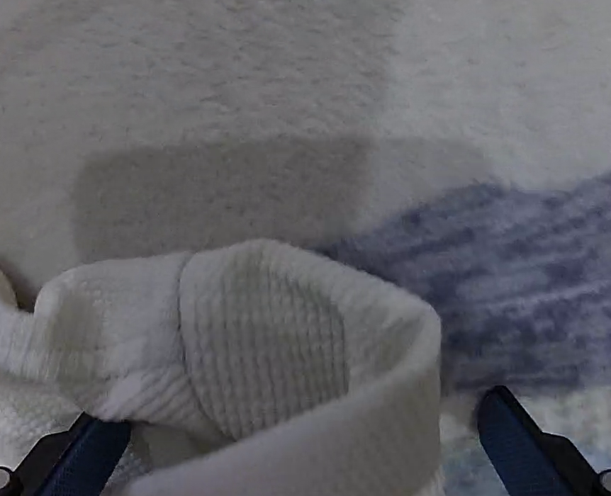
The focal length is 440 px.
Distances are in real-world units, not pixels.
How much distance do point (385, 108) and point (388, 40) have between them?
13mm

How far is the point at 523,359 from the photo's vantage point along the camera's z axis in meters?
0.10

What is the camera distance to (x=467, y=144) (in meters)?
0.08

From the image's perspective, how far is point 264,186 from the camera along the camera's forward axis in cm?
8.8

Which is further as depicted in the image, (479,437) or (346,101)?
(479,437)

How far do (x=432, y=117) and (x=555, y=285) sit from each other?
0.05 metres

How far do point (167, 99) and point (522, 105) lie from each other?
7.2 centimetres

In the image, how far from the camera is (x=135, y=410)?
0.09m

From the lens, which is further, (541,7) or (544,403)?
(544,403)

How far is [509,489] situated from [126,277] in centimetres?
10.2

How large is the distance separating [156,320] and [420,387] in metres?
0.06

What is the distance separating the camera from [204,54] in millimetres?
80

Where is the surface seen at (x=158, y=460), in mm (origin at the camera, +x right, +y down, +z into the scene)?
(-38, 55, 99)

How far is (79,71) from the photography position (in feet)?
0.27

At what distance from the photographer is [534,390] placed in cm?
9.9

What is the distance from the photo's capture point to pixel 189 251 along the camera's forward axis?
0.09 m

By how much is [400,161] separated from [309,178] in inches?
0.73

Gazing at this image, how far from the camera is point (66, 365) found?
0.291ft

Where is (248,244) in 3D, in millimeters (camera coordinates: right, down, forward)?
(-11, -1, 87)

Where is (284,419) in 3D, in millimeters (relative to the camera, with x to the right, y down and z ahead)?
(-5, 37, 91)
